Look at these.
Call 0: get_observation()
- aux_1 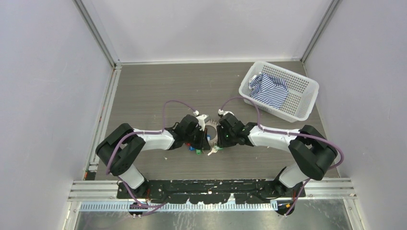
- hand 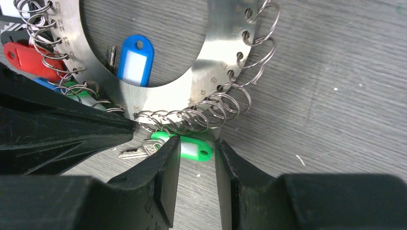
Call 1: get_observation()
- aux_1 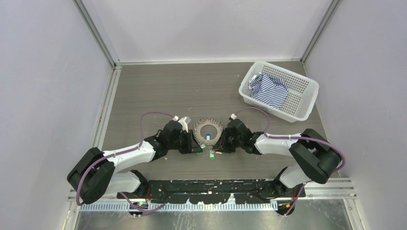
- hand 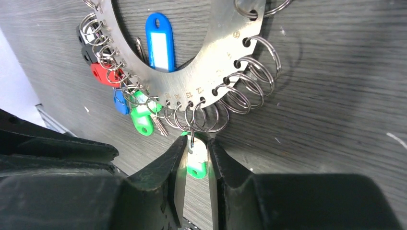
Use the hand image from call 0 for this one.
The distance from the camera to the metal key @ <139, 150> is 6.8 inches.
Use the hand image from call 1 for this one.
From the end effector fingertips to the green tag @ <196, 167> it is 1.2 inches.
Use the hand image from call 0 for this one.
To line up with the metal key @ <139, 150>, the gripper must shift left.
